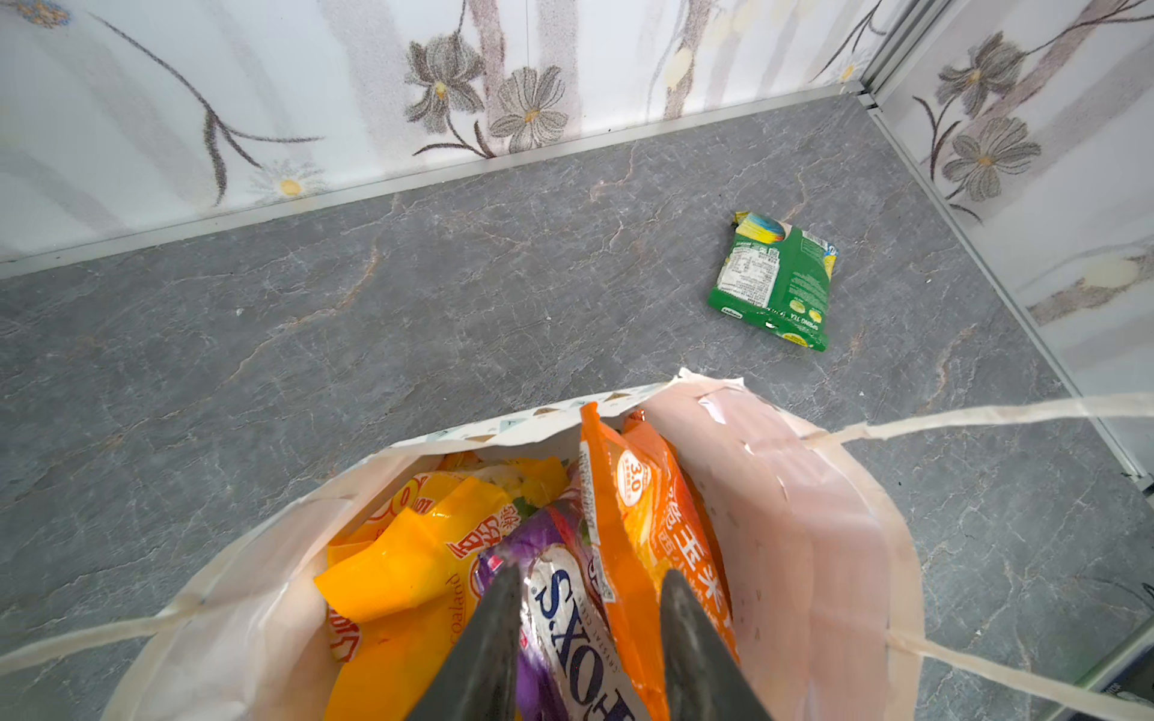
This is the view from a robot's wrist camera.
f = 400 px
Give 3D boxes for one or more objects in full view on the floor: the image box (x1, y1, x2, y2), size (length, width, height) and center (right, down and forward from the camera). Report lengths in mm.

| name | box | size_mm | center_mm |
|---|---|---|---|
| green snack package | [708, 213, 838, 351] | [130, 130, 37] | [230, -87, 465] |

